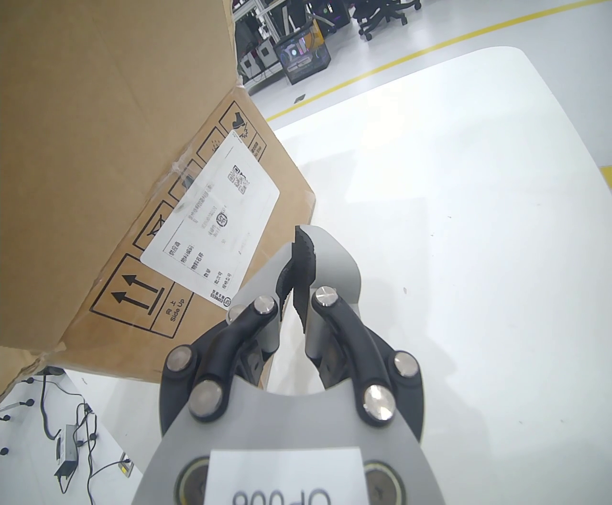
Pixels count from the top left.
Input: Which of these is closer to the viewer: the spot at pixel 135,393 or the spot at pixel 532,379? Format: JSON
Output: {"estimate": "spot at pixel 532,379"}
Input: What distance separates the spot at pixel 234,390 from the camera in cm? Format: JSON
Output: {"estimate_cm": 6.0}
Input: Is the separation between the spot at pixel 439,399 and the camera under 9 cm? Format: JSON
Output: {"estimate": false}
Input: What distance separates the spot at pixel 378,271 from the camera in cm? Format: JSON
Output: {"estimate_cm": 25.0}
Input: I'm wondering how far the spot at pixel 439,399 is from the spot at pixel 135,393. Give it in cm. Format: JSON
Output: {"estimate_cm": 35.3}
